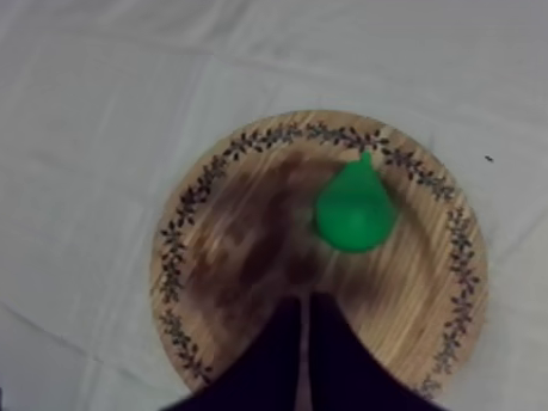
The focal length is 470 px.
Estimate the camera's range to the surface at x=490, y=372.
roughly 36.7 centimeters
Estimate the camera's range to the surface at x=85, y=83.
roughly 48.2 centimeters
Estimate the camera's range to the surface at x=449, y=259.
roughly 38.2 centimeters
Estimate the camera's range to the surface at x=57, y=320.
roughly 44.2 centimeters
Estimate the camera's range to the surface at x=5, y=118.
roughly 49.6 centimeters
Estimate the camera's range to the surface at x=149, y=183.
roughly 44.8 centimeters
